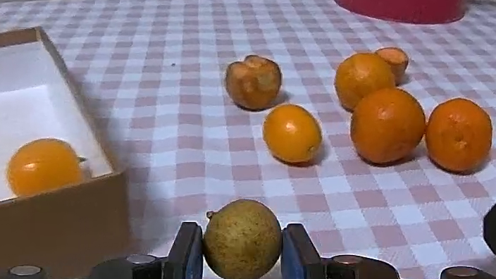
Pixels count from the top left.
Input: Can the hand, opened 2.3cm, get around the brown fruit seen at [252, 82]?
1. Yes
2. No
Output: 2. No
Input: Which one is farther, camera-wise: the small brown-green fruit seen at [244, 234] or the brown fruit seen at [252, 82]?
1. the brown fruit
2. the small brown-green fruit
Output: 1. the brown fruit
